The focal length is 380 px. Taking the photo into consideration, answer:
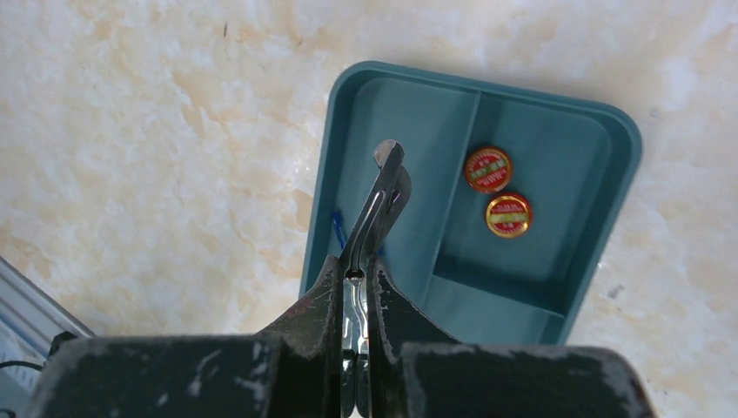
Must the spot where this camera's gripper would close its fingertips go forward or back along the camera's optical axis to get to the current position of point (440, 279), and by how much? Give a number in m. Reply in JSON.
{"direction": "forward", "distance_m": 0.092}

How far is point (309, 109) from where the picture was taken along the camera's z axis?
24.2 cm

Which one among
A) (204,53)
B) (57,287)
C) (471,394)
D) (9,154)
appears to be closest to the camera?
(471,394)

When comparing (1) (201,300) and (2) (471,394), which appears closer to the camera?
(2) (471,394)

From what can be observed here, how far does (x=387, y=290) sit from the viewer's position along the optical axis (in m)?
0.103

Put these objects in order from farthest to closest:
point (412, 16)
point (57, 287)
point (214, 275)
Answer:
point (57, 287), point (214, 275), point (412, 16)

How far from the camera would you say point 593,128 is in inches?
7.71

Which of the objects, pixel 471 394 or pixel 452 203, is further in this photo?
pixel 452 203

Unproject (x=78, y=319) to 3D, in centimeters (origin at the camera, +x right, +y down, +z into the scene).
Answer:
(-28.3, 10.5, 36.2)

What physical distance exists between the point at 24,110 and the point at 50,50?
6.4 cm

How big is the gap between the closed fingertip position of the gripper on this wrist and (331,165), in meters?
0.093

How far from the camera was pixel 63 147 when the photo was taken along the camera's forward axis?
31.5 cm

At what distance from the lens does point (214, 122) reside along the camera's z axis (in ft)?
0.869

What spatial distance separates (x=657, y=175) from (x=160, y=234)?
341 millimetres

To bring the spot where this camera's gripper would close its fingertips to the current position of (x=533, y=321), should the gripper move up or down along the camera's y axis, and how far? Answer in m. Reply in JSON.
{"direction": "down", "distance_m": 0.047}

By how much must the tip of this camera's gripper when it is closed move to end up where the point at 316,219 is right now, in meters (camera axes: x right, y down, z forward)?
(-0.028, -0.016, 0.079)

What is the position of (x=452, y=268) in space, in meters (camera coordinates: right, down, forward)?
(0.052, 0.036, 0.236)

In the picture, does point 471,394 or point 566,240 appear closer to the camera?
point 471,394

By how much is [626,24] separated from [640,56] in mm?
17

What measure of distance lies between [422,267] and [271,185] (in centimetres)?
11.8

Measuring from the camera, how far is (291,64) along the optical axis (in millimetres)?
238

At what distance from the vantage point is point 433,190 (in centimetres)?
22.8

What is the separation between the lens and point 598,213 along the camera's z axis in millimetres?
192

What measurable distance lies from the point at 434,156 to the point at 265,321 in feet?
0.599

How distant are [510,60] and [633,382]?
0.202m

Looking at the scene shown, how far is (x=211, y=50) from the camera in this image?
0.253 metres

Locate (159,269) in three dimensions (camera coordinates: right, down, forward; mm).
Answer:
(-176, 49, 314)
